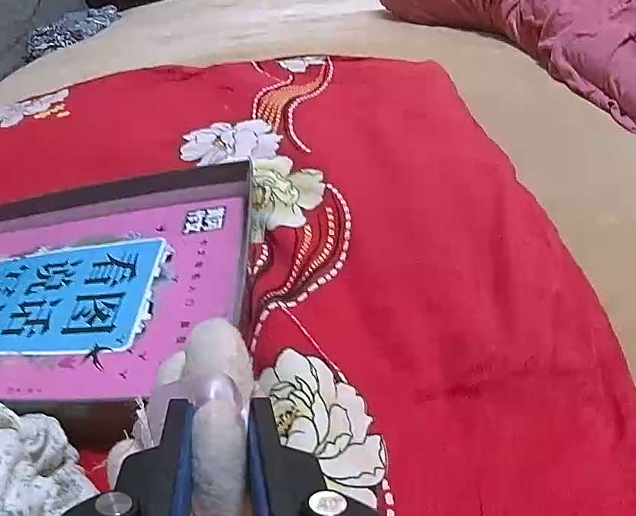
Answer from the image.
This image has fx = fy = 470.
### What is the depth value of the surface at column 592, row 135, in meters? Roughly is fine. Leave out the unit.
0.49

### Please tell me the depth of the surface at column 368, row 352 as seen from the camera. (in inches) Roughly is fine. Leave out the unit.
10

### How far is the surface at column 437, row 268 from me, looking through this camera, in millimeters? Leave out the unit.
296

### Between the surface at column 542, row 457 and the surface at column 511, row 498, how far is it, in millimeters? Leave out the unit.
28

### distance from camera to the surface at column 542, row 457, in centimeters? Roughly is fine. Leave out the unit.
19

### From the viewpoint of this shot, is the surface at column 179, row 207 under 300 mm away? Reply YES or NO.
NO.

